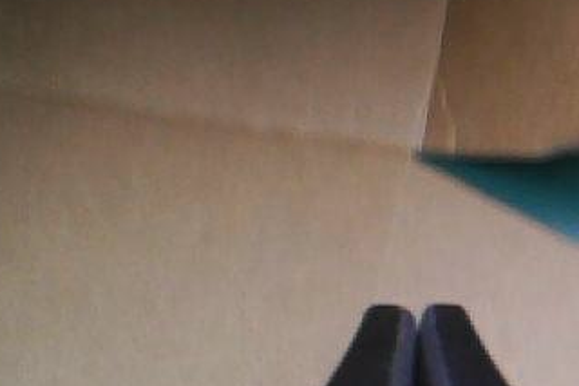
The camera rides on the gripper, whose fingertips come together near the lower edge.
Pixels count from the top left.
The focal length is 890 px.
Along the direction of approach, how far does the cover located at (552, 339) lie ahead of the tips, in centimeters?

13.3

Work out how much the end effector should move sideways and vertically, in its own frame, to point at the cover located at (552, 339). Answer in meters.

right 0.044, then down 0.084

